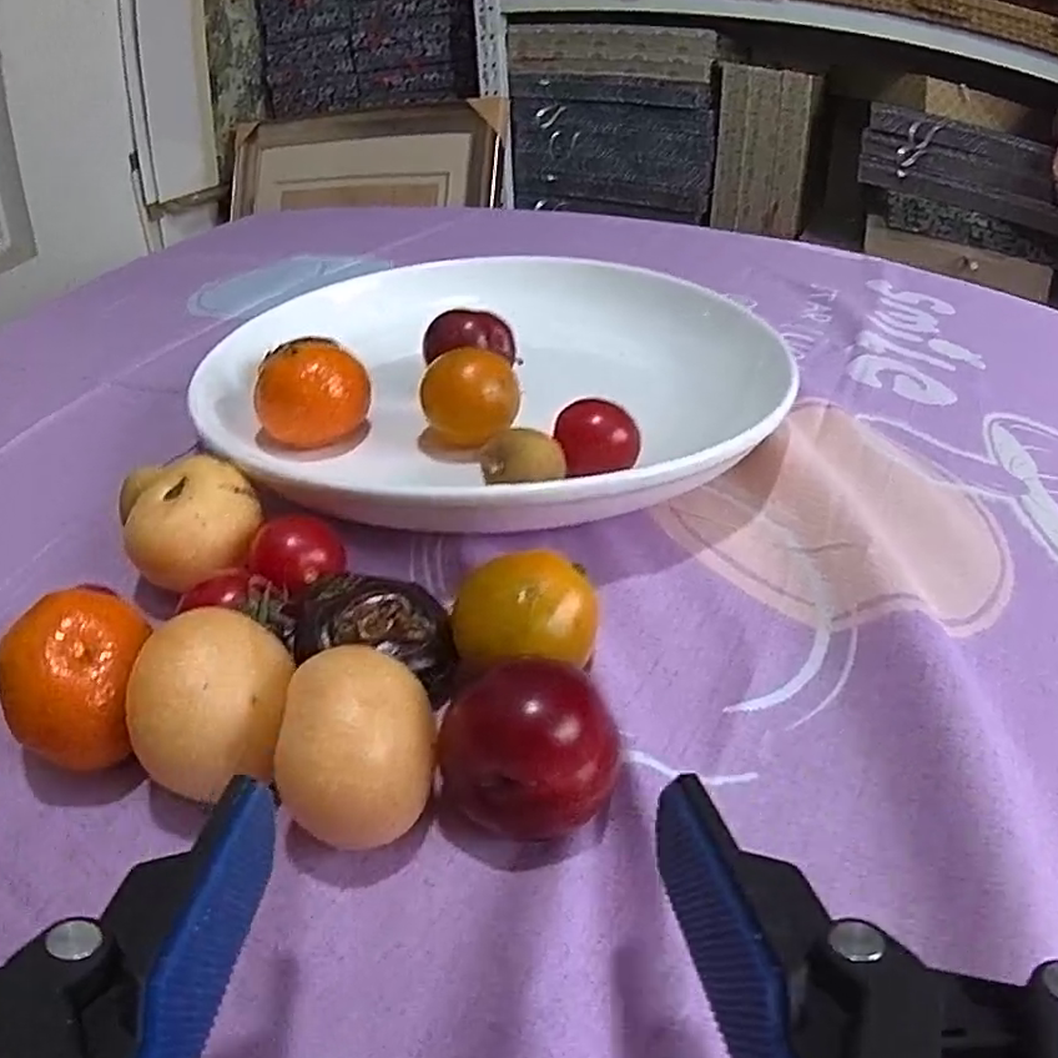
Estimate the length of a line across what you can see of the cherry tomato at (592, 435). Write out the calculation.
Real size ≈ 2.8 cm
Endpoints: (558, 441), (637, 428)
Size in the image = √((637 − 558)² + (441 − 428)²) = 80 px
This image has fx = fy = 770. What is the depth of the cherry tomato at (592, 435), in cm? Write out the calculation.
Distance from the camera = focal length × real size / size in the image = 770 × 2.8 / 80 = 26.9 cm
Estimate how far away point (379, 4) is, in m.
1.25
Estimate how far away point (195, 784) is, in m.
0.17
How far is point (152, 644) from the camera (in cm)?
17.3
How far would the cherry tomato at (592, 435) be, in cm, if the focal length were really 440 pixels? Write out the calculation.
Distance from the camera = focal length × real size / size in the image = 440 × 2.8 / 80 = 15.4 cm
